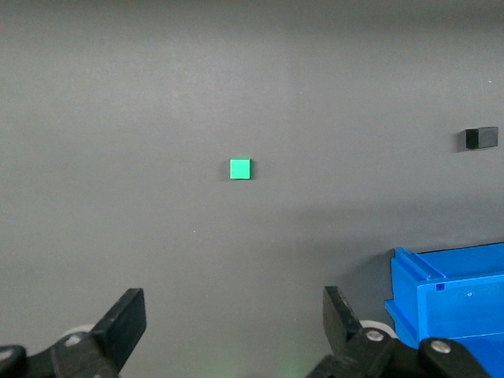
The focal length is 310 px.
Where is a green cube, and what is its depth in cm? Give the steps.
Pixel: (239, 165)
Opposite edges: (240, 158), (240, 179)
Apparent span = 179 - 158 = 21 px
Physical span ~ 3.8 cm
Depth = focal length * physical span / apparent span = 310 * 3.8 / 21 = 56.1 cm
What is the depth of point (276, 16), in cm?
53.8
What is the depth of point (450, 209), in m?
0.597
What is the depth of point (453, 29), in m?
0.535
